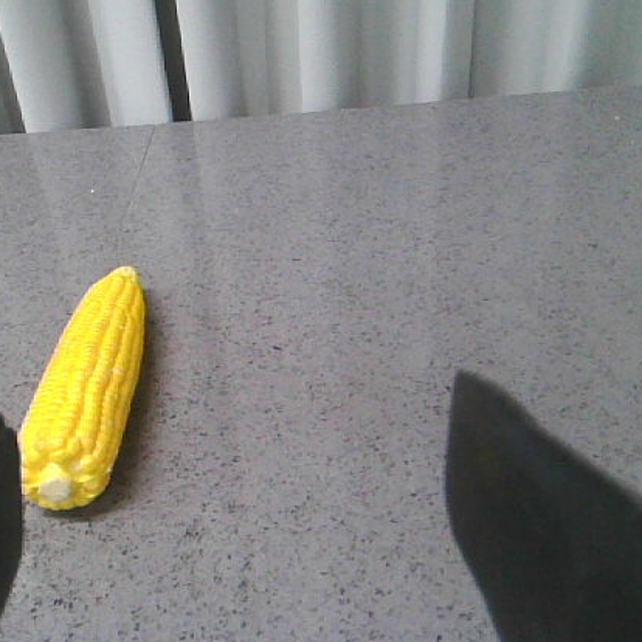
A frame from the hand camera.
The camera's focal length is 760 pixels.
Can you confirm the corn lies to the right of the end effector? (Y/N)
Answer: N
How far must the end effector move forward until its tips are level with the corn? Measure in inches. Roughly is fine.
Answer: 8
